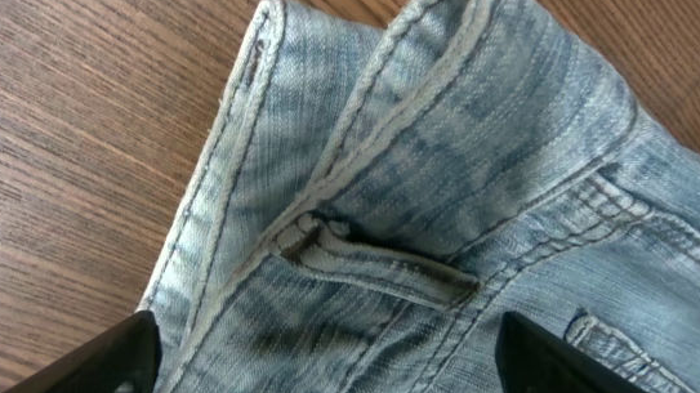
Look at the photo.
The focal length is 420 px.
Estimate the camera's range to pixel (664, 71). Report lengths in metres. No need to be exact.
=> Close to 0.14 m.
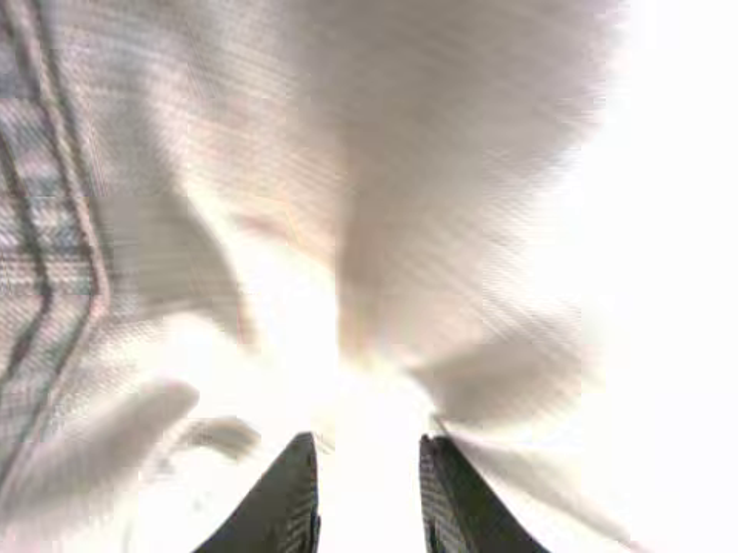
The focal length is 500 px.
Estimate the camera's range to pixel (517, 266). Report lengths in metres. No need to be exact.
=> Close to 0.08 m.
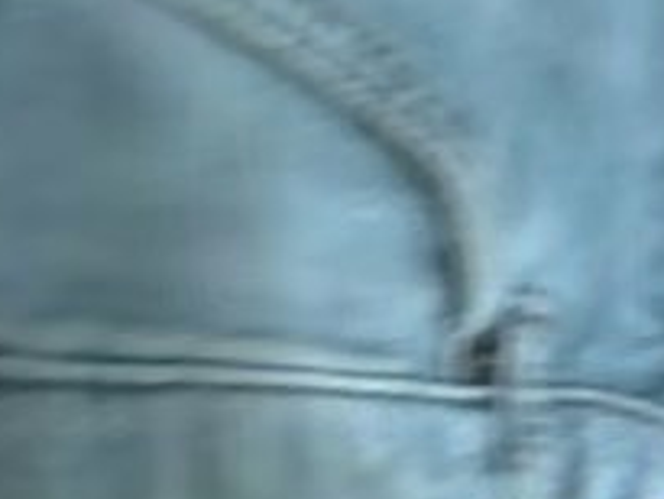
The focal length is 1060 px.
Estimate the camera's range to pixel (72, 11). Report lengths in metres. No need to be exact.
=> Close to 0.12 m.
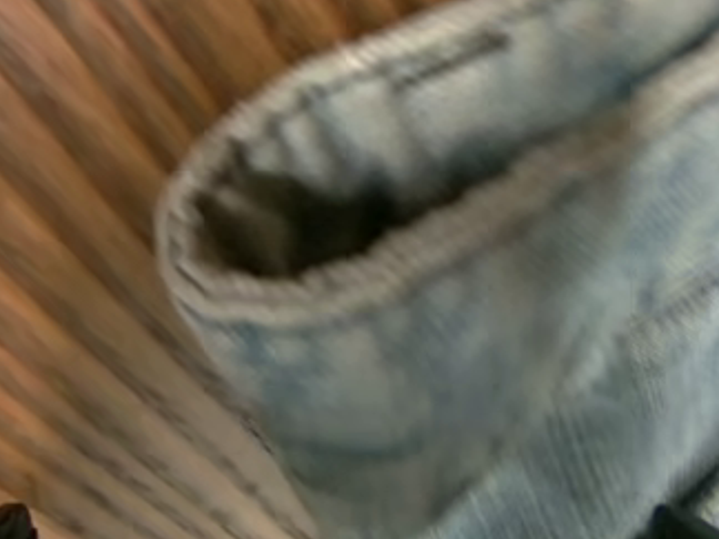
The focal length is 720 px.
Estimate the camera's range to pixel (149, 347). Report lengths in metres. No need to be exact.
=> Close to 0.09 m.
